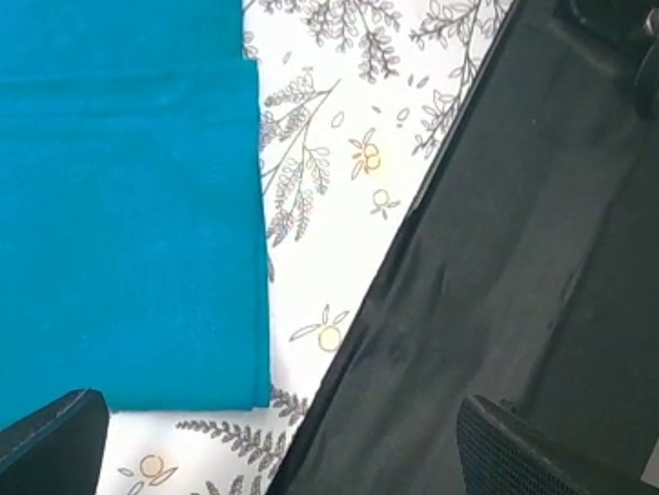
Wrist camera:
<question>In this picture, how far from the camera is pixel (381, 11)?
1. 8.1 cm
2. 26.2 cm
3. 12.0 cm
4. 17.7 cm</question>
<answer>2</answer>
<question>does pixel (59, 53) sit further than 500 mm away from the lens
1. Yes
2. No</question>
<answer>2</answer>
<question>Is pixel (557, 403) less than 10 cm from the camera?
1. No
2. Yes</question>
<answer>1</answer>
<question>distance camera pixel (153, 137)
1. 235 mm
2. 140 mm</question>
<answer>1</answer>
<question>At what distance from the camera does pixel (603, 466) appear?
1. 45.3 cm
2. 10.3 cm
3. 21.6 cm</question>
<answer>2</answer>
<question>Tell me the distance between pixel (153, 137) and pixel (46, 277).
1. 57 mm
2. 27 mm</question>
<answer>1</answer>
